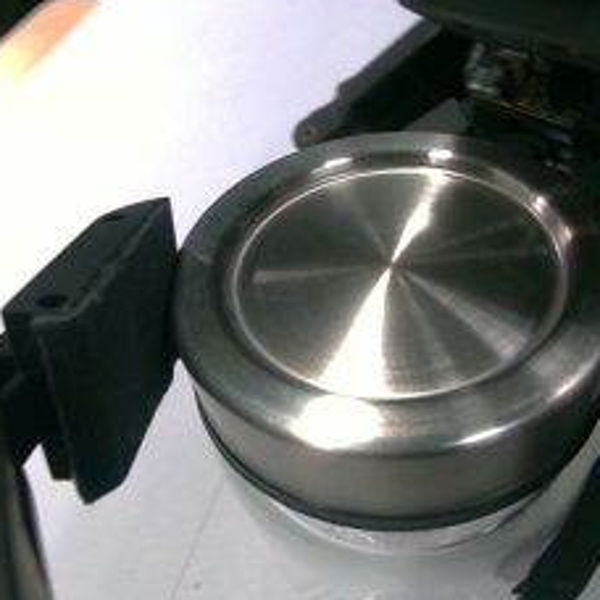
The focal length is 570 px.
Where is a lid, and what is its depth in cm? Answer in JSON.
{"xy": [401, 275], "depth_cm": 9.1}
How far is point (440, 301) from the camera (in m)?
0.09
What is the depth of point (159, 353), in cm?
9.3
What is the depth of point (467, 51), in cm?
14.1
